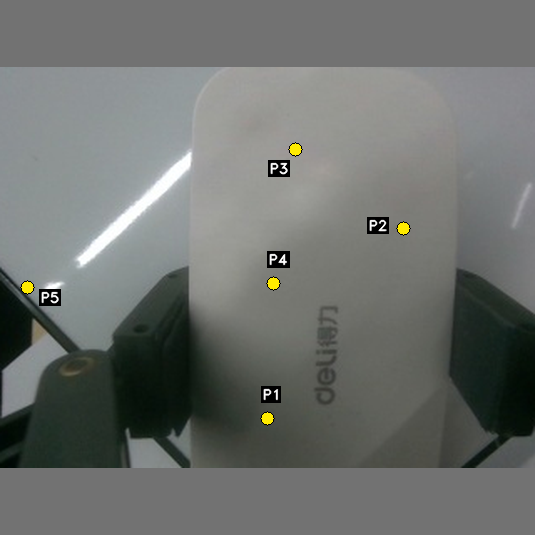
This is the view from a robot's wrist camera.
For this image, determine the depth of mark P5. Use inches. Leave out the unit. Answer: 4.2
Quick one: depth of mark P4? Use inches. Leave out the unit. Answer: 3.2
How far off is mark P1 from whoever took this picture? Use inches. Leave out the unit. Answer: 3.2
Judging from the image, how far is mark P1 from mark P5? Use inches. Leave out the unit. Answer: 3.1
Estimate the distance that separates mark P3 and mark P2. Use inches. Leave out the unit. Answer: 1.2
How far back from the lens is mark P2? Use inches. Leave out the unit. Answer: 3.1
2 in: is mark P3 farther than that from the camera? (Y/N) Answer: Y
